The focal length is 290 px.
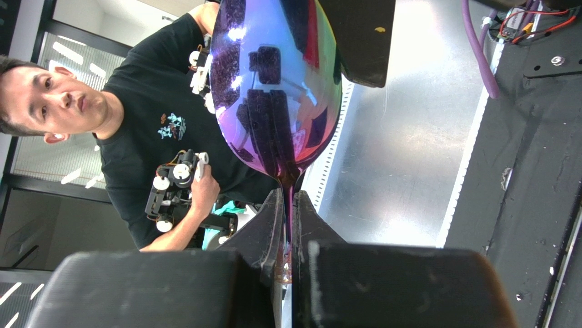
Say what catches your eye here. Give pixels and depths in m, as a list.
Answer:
- iridescent spoon (273,89): 0.090 m

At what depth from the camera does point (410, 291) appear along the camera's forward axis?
0.101 ft

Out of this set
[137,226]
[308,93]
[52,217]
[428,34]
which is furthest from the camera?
[52,217]

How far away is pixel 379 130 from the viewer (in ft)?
1.921

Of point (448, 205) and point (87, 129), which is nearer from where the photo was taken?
point (448, 205)

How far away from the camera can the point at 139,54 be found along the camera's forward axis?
2.880ft

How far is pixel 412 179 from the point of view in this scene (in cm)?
47.7

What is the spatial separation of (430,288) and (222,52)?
9.1cm

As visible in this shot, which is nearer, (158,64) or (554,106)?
(554,106)

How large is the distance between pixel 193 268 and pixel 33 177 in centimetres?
433.7

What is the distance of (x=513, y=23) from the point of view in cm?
38.0

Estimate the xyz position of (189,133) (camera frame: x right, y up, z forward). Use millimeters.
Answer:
(-301, 92, 906)

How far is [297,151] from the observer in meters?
0.102

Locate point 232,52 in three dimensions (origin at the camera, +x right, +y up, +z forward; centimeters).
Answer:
(-1.8, 3.5, 9.4)

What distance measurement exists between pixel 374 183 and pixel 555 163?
281 millimetres

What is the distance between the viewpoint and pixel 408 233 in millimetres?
458

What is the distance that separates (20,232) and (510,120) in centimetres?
489.0

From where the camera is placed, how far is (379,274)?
3.2cm
